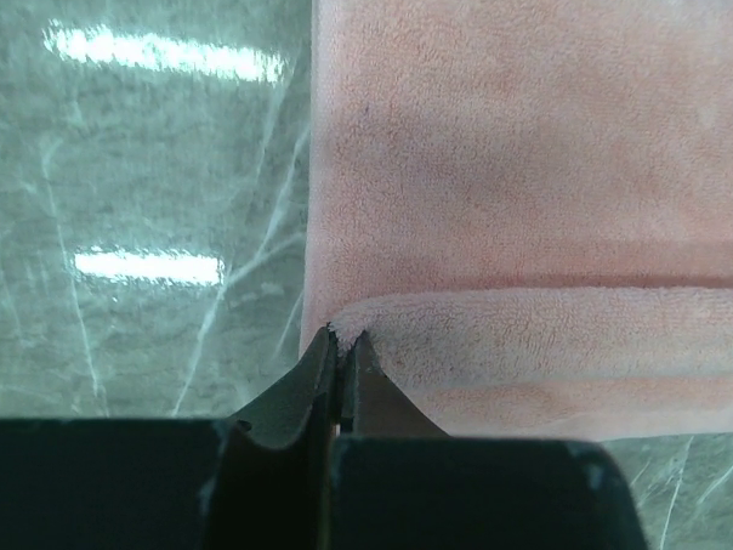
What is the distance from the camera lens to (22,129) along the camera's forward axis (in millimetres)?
160

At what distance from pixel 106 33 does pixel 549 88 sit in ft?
0.504

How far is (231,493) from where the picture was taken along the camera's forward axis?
39 millimetres

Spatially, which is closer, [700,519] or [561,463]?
[561,463]

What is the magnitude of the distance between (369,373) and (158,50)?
0.432ft

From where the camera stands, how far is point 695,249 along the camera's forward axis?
199mm

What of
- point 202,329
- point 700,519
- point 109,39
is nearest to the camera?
point 109,39

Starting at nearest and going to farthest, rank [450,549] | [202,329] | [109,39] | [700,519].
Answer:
[450,549] < [109,39] < [202,329] < [700,519]

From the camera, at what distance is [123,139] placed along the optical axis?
16.5cm

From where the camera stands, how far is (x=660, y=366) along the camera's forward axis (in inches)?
8.04

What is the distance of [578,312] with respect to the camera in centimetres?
18.8

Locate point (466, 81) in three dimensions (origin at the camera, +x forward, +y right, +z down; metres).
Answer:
(0.169, 0.036, -0.068)

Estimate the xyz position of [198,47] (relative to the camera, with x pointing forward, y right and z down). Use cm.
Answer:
(16.1, -5.7, -7.7)

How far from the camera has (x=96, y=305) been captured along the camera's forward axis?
0.593 ft

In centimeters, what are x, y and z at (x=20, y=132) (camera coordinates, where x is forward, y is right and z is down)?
(16.0, -11.8, -4.8)

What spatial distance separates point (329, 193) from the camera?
0.177 metres

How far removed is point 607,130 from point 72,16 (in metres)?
0.191

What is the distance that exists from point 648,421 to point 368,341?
17.5 cm

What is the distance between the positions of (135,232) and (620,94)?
18.8 cm

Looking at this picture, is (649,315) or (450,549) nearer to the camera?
(450,549)

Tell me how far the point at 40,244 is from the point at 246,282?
7.5cm

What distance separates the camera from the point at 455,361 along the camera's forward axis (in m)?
0.176
